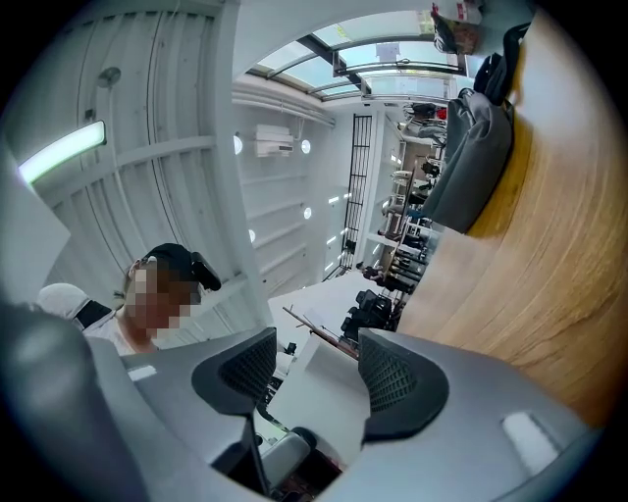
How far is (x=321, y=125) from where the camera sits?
4934mm

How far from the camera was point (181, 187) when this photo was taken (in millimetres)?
1214

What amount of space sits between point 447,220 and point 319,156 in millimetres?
6815

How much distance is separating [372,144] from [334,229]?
3.938 metres

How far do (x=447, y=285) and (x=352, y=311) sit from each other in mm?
3103

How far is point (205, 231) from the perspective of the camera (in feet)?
5.356

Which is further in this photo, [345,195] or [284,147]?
[345,195]

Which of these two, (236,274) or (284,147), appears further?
(284,147)

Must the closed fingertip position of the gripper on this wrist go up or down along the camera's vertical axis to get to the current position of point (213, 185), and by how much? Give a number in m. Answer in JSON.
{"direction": "up", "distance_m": 0.902}

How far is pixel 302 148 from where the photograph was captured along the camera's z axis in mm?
4869

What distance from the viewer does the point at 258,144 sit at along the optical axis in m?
3.741

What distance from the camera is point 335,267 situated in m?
7.400

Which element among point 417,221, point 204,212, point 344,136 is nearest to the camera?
point 204,212

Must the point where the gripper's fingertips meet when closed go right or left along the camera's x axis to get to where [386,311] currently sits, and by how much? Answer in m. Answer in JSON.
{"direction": "right", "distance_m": 1.522}

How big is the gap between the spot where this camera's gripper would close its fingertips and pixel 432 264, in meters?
0.694

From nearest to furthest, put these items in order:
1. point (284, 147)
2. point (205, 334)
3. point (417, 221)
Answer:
point (205, 334) < point (417, 221) < point (284, 147)

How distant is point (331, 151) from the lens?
554.4 centimetres

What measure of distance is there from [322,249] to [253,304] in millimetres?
5042

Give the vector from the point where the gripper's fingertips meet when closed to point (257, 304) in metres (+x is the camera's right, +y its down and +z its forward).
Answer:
(-1.015, 0.827, 2.443)

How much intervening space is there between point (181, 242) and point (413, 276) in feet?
13.780

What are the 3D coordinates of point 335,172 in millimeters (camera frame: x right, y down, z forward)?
(927, -3658, 5919)

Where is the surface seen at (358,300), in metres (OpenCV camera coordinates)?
(1.048, 1.036, 3.320)

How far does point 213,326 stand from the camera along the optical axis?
215.0 cm

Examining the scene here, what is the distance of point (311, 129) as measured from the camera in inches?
195.59

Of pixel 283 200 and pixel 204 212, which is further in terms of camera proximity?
pixel 283 200

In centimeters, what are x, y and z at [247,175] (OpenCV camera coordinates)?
(-205.1, -250.2, 408.4)

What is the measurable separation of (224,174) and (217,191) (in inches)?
12.10
